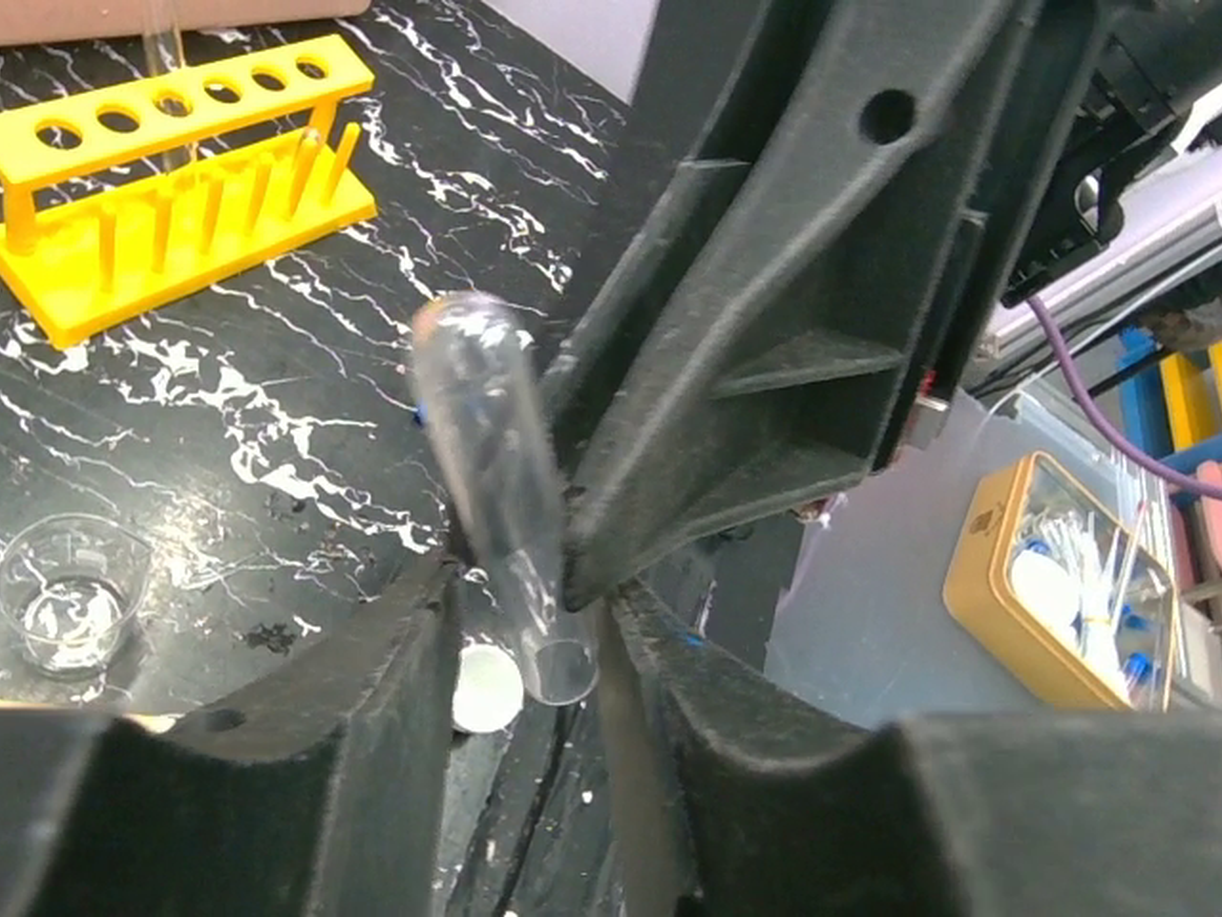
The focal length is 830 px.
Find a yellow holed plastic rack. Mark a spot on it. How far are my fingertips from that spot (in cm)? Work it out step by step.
Where the fingertips would meet: at (521, 565), depth ~ 14.9 cm
Yellow holed plastic rack: at (102, 256), depth ~ 44.1 cm
Forward = object depth - fingertip depth = 44.1 - 14.9 = 29.2 cm
Right of the fingertips ~ -23.0 cm
Down from the fingertips ~ -13.0 cm
Distance = sqrt(forward**2 + right**2 + down**2) = sqrt(29.2**2 + (-23.0)**2 + (-13.0)**2) = 39.4 cm
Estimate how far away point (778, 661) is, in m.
0.58
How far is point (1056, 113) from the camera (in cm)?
13.5
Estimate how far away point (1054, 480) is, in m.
0.75
